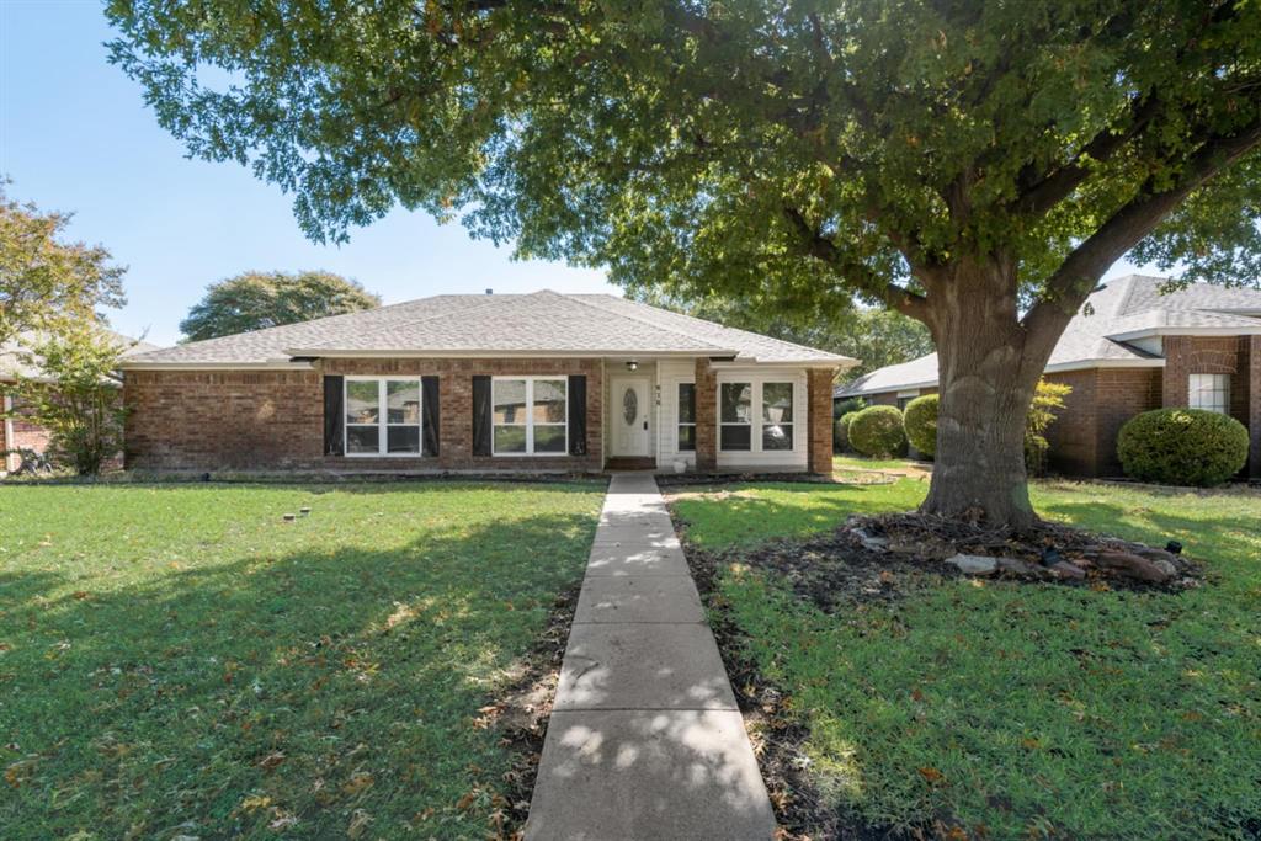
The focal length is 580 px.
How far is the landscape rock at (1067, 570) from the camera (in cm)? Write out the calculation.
Edge pixels: (1047, 566), (1086, 573)
True span: about 36.4 cm
Apparent span = sqrt((1086 - 1047)^2 + (573 - 566)^2) = 40 px
Depth = focal length * true span / apparent span = 580 * 36.4 / 40 = 527.8 cm
